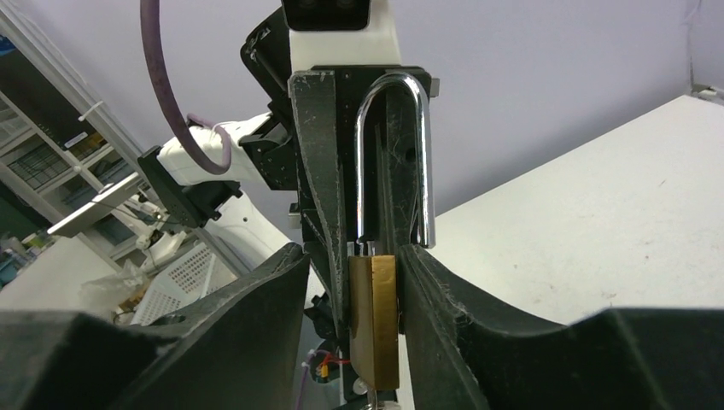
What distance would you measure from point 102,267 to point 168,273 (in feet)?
6.18

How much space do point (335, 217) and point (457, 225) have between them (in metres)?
0.64

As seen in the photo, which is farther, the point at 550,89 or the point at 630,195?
the point at 550,89

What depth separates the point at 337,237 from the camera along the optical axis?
0.17 m

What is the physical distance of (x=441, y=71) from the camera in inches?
27.77

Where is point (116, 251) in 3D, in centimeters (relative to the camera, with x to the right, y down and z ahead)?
(-174.7, 33.8, 264.2)

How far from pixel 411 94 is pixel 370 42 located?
0.129ft

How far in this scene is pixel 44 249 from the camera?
229.4 cm

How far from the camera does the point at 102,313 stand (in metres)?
2.29

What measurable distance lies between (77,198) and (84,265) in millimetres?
448

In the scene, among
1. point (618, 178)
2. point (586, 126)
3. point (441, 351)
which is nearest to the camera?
point (441, 351)

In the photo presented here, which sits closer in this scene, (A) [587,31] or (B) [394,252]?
(B) [394,252]

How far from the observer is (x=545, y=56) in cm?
70.4

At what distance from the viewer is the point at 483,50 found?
69.2 centimetres

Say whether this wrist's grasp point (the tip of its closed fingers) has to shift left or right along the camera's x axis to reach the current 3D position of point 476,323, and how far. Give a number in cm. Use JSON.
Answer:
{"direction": "right", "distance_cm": 2.4}

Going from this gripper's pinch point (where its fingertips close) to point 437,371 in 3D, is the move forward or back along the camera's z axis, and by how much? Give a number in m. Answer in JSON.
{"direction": "back", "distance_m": 0.059}

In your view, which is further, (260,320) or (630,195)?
(630,195)

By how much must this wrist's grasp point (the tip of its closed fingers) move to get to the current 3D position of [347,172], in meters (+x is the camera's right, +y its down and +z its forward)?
(-0.003, -0.033, 0.028)

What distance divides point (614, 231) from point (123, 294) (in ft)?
9.15

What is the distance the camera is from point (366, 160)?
177mm

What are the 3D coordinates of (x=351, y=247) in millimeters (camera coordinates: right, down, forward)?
(-4, 19, 168)

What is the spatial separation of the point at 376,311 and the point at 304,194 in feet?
0.34

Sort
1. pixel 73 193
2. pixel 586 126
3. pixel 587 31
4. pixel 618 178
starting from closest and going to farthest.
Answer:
pixel 618 178 < pixel 587 31 < pixel 586 126 < pixel 73 193

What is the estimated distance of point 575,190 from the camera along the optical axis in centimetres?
67.6

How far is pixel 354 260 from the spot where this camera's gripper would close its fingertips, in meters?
0.006

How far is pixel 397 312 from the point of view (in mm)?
129

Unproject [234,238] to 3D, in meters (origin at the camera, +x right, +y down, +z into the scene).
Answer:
(-0.176, 0.048, 0.522)
